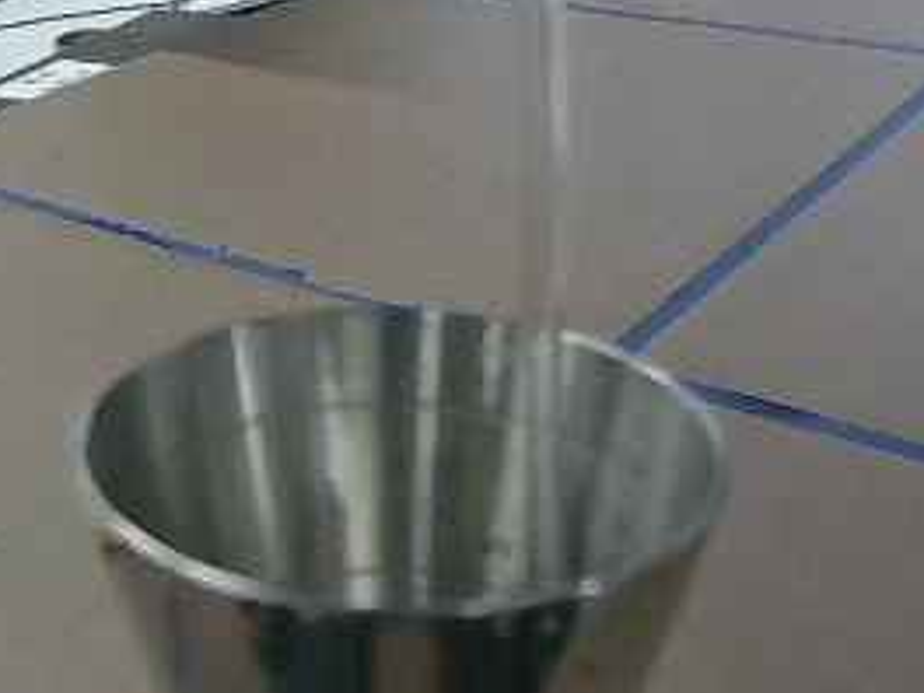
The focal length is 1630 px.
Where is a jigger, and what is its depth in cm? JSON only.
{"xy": [404, 533], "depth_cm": 18.5}
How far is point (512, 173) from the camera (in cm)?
73.7
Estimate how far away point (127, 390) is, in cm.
17.0
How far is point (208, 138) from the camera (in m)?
0.81
